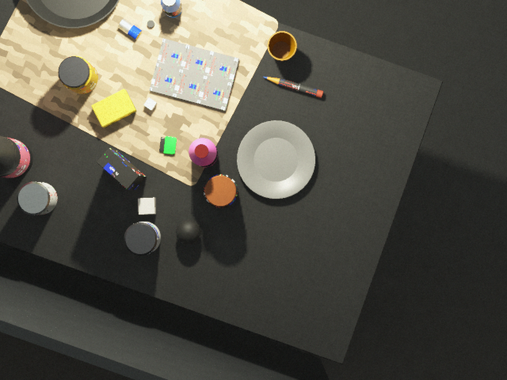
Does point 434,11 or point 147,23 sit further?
point 434,11

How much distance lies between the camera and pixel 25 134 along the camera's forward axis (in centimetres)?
288.2

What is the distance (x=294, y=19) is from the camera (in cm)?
357.2

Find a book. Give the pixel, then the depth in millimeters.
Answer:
(194, 74), 2870 millimeters

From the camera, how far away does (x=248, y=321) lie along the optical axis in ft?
9.442

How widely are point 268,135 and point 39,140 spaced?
1.728 feet

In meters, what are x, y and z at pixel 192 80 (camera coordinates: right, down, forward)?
(-0.140, -0.251, 2.870)

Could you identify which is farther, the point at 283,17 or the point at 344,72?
the point at 283,17

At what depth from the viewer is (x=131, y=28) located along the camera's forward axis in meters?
2.857

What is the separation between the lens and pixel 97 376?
3.564 metres

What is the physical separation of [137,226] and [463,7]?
131.5 cm

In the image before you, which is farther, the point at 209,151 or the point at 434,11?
the point at 434,11

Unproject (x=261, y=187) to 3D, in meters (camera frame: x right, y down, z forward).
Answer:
(0.017, -0.006, 2.868)

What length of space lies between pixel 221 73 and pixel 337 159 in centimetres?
33.0

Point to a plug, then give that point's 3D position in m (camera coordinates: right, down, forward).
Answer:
[168,145], at (-0.195, -0.102, 2.871)

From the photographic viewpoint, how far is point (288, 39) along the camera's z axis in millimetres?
2843

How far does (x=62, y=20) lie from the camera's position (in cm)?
286.1

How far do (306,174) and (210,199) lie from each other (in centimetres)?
24.4

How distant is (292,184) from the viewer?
286.9 centimetres
